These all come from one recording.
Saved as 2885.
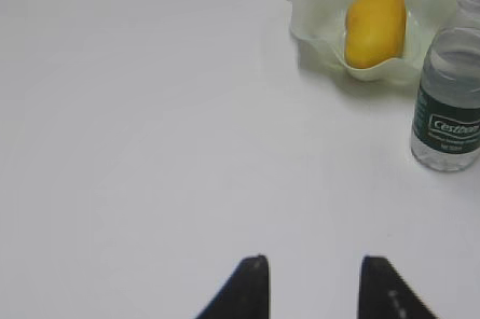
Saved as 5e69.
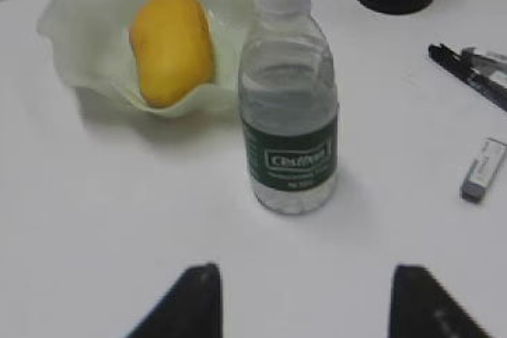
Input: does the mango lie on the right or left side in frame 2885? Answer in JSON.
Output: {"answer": "right"}
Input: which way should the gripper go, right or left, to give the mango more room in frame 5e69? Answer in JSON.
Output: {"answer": "right"}
